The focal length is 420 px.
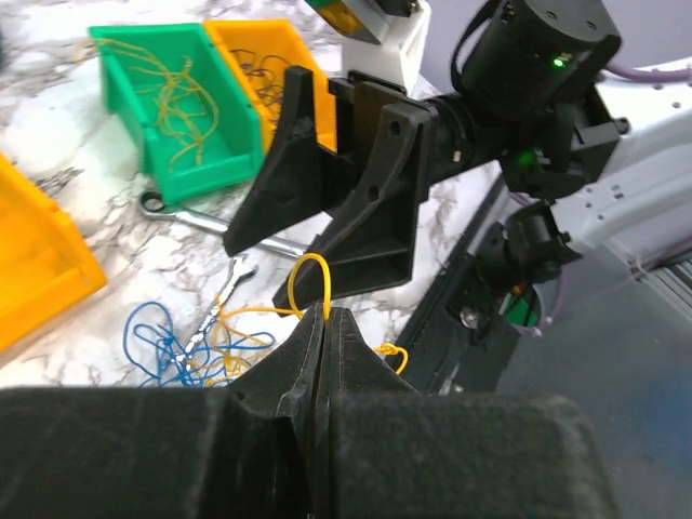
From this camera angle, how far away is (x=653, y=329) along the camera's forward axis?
72.1 centimetres

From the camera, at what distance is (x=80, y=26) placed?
1.660ft

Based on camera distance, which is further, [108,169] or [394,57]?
[108,169]

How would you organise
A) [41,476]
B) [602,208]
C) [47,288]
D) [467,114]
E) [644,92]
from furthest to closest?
[602,208] > [47,288] > [644,92] > [467,114] > [41,476]

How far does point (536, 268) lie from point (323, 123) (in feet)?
1.049

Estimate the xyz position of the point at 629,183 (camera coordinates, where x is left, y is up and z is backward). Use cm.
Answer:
(-28.0, 8.1, -41.7)

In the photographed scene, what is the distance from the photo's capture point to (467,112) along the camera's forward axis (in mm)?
270

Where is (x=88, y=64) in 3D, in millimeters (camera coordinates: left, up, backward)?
(304, 233, -488)

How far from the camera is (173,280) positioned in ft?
1.398

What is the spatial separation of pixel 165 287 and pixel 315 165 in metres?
0.228

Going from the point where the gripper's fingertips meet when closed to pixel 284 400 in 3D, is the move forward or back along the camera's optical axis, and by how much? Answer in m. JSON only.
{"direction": "back", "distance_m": 0.081}

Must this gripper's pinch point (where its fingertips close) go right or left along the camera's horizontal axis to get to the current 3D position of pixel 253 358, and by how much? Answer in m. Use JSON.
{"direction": "left", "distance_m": 0.090}

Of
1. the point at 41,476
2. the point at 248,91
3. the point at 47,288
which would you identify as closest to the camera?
the point at 41,476

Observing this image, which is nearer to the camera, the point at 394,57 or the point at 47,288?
the point at 394,57

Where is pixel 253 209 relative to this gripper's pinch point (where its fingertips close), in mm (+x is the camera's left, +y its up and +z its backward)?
(54, 54, -120)

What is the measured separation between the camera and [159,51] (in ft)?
1.517

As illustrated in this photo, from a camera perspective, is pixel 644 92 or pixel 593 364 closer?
pixel 644 92

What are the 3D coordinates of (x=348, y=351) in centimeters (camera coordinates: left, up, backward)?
(0.0, -2.0, -9.7)

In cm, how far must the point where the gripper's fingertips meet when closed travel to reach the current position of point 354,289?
9.0

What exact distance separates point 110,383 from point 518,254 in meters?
0.451

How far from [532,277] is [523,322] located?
113 millimetres

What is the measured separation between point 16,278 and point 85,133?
6.90 inches

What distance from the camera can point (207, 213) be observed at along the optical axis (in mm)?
473

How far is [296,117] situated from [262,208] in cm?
6.1

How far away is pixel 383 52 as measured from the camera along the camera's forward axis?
0.720 ft

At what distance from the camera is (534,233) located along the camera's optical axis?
48.9 centimetres

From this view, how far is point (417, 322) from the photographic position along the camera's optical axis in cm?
52.9
